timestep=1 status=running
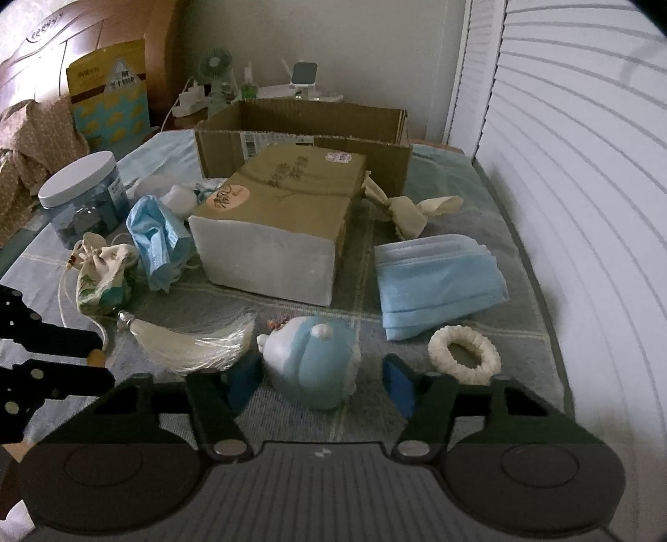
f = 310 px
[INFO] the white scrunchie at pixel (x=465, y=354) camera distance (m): 0.176
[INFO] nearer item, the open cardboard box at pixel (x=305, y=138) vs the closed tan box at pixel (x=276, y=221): closed tan box
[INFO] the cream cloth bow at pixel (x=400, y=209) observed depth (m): 0.242
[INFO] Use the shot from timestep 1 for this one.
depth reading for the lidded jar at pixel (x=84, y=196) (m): 0.220
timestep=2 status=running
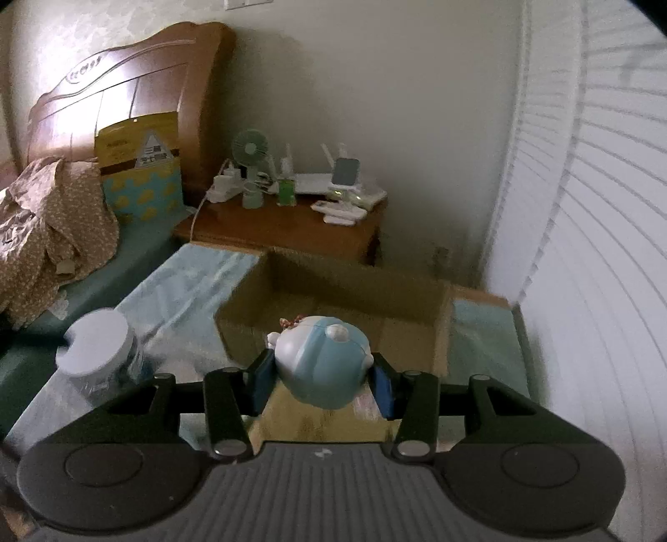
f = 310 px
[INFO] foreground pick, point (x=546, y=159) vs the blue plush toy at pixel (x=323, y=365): blue plush toy at pixel (x=323, y=365)
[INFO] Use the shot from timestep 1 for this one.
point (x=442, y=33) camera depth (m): 0.643
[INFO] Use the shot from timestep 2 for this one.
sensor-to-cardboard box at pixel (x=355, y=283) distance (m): 0.368
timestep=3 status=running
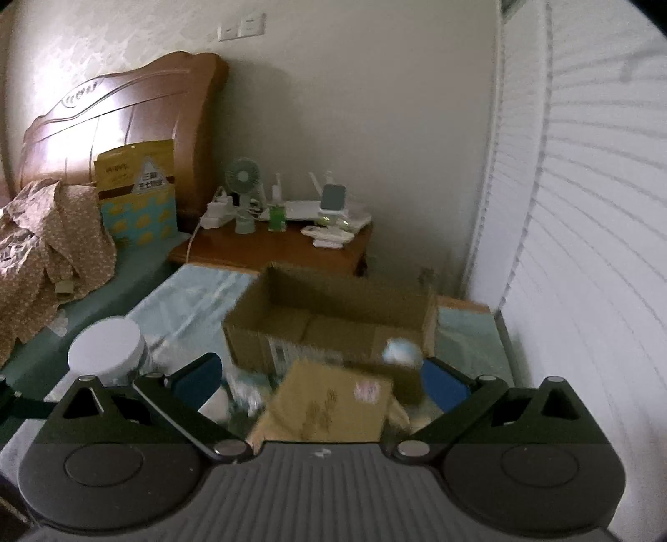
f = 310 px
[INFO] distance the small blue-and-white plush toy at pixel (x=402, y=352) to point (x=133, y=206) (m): 0.820
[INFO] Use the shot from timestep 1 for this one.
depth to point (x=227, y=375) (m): 0.095
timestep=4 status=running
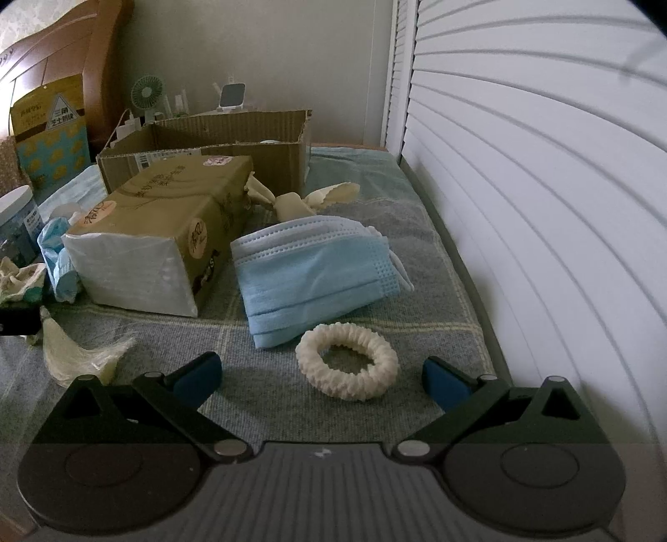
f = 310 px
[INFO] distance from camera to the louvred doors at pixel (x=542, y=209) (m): 0.136
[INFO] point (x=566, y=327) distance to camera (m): 0.115
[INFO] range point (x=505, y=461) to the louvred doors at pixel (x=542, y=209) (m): 0.144
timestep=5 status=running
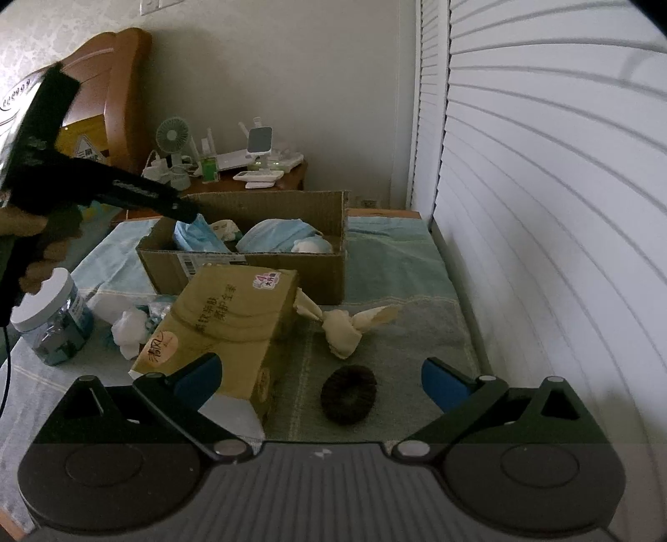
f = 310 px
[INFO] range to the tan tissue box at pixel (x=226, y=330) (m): 0.207
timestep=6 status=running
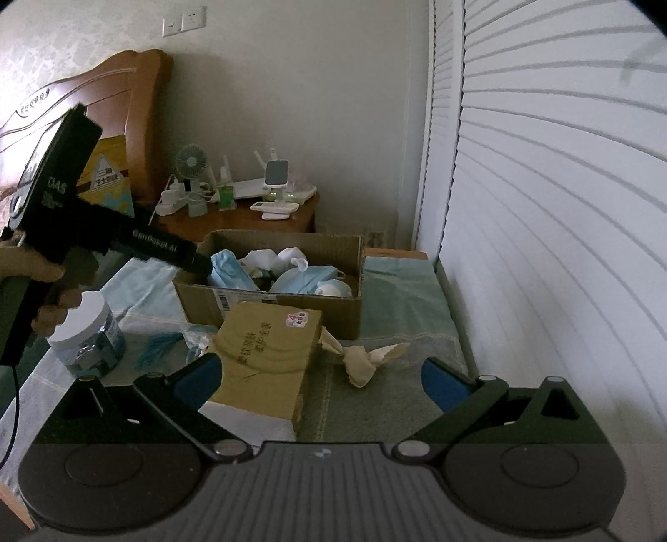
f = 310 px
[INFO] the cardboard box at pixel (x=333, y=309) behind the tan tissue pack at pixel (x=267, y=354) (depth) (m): 0.070
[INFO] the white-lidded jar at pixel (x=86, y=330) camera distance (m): 0.263
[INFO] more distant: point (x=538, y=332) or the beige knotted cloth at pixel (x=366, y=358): beige knotted cloth at pixel (x=366, y=358)
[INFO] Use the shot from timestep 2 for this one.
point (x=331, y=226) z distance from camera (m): 0.718
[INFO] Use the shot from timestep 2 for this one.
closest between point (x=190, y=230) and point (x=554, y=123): point (x=554, y=123)
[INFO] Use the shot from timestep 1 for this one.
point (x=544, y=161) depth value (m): 0.241
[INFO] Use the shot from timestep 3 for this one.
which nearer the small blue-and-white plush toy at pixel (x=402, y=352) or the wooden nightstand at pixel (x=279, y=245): small blue-and-white plush toy
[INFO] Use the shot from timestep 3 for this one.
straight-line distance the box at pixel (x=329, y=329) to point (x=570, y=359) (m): 0.295
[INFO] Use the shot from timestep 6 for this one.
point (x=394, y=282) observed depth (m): 0.447
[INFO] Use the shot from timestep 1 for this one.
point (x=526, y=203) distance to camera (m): 0.283
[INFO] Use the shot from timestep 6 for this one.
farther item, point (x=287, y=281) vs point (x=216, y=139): point (x=216, y=139)
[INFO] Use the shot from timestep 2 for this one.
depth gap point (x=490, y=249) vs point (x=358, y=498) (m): 0.771
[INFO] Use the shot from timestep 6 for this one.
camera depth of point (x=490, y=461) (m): 0.047
